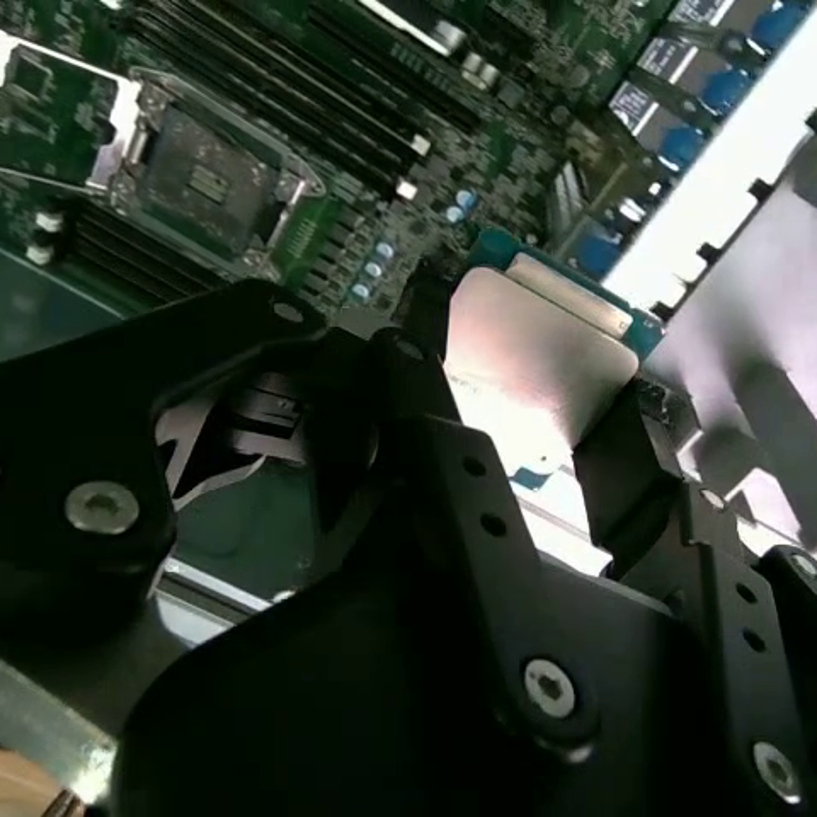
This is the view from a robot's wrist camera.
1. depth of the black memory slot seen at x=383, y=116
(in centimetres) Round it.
32cm.
